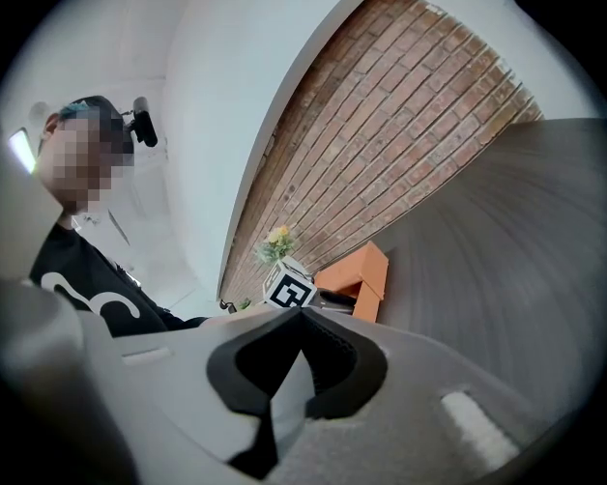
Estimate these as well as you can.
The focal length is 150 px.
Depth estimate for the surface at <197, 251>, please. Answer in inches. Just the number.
84.5
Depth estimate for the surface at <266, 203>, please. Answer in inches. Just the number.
36.0
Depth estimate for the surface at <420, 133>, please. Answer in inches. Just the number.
13.7
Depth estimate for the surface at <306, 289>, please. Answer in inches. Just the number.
8.9
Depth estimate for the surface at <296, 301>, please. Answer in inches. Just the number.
8.8
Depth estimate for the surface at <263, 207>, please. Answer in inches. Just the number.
37.3
